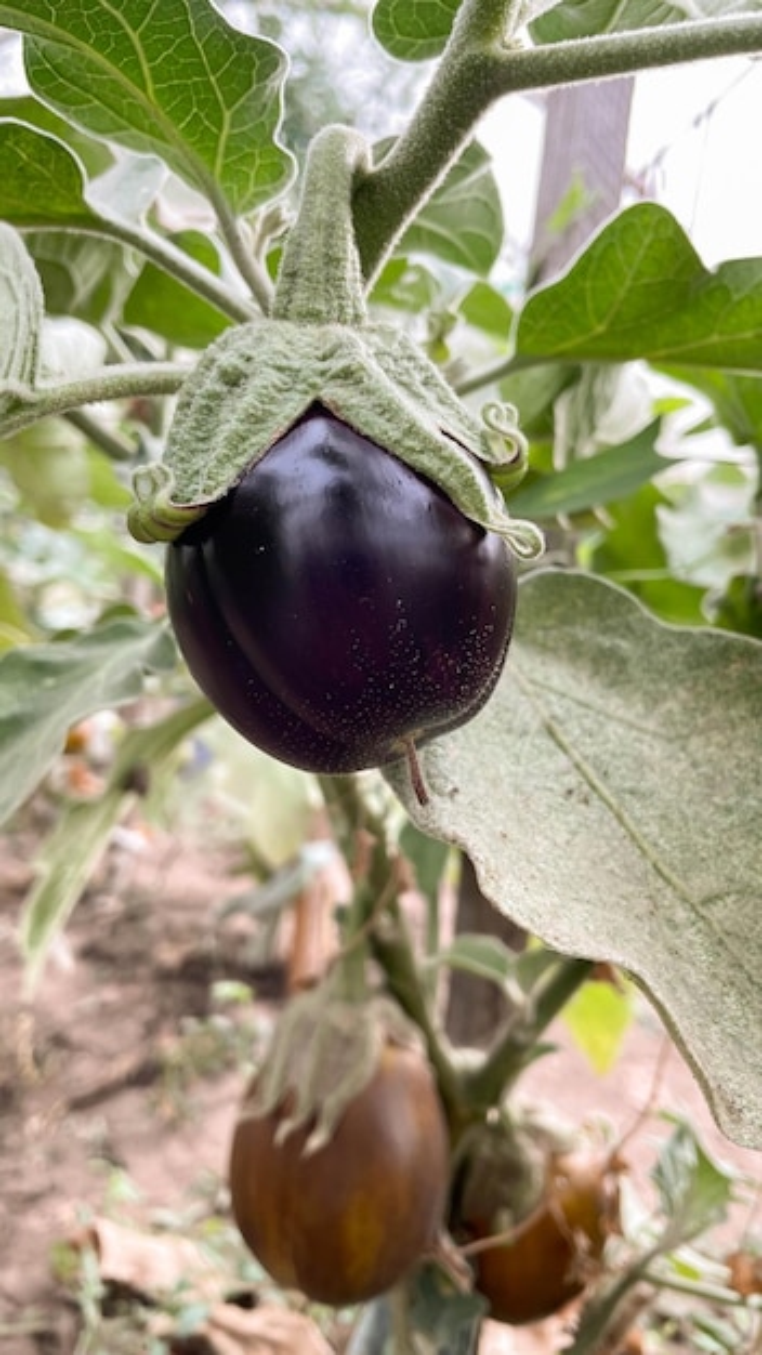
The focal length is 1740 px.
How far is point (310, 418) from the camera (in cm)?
39.6
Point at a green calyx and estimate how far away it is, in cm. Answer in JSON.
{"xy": [325, 375], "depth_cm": 39.9}
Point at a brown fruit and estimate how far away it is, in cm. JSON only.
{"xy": [347, 1187], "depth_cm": 65.3}
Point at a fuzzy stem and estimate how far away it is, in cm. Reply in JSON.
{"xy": [325, 239], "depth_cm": 41.9}
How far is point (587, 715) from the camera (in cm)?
47.0
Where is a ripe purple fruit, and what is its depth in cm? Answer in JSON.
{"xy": [340, 604], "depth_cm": 38.5}
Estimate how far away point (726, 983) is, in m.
0.402
